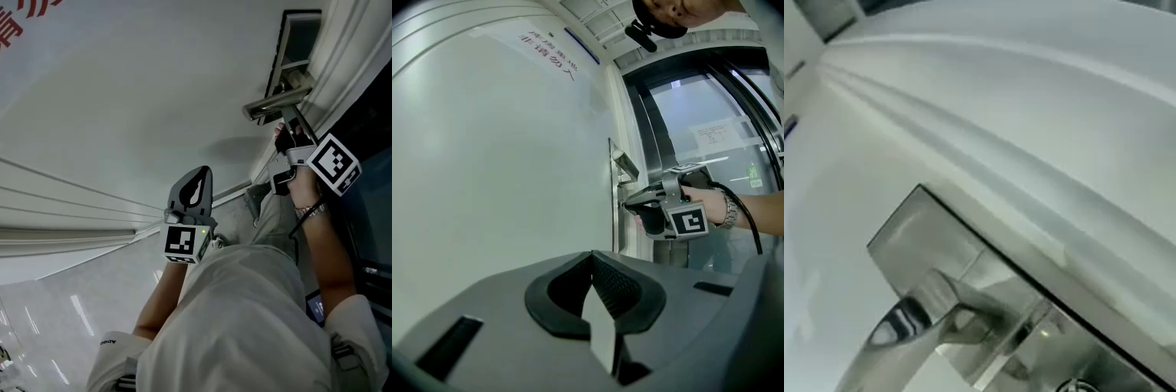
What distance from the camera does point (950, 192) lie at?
0.665 ft

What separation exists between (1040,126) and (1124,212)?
2.84 inches

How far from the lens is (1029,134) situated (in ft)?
0.485

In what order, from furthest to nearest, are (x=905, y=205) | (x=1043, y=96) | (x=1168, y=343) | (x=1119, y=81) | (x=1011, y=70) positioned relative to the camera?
(x=905, y=205) → (x=1011, y=70) → (x=1043, y=96) → (x=1119, y=81) → (x=1168, y=343)

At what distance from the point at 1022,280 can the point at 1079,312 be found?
0.119 feet

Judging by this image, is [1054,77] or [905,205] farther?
[905,205]

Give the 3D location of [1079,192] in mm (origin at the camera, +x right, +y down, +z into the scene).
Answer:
(47, -3, 116)

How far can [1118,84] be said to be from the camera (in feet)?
0.413

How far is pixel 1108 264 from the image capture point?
0.093 m

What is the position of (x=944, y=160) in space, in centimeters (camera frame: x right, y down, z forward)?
(-2.5, -2.5, 18.5)

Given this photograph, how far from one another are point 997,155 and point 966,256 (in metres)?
0.065

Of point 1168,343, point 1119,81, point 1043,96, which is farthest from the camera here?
point 1043,96

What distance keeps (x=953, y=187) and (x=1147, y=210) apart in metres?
0.145

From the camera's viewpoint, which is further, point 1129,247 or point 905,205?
point 905,205

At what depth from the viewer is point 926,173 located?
0.758 ft

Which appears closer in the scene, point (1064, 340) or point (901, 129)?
point (1064, 340)

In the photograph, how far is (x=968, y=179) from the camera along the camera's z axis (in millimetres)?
168

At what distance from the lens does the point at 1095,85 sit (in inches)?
5.27

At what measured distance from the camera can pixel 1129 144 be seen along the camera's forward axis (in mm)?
109

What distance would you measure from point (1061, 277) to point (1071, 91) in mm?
109

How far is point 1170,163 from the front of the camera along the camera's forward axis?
0.093 meters

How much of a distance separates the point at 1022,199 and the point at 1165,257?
78mm

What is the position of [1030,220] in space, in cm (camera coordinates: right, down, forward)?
(2.5, 1.2, 12.4)
